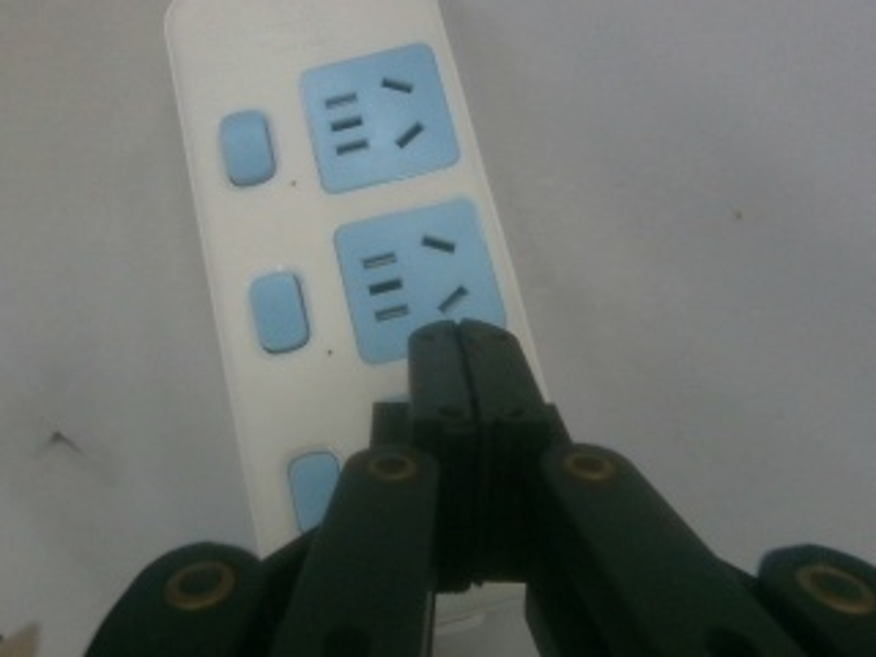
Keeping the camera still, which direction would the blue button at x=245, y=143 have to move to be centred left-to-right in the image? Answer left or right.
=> Right
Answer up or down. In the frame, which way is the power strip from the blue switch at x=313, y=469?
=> Up
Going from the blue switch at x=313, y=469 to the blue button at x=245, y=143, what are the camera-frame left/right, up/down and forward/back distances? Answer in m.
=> Left: 0.018 metres, up: 0.075 metres, forward: 0.011 metres
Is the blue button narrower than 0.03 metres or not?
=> Yes
